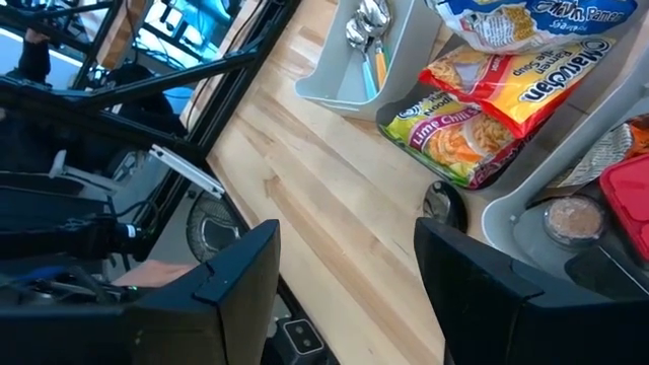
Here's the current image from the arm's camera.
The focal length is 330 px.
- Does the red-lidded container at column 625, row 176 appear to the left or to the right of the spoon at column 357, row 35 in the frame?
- right
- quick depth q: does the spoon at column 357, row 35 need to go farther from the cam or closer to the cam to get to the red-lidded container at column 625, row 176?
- closer
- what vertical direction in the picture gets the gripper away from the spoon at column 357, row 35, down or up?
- down
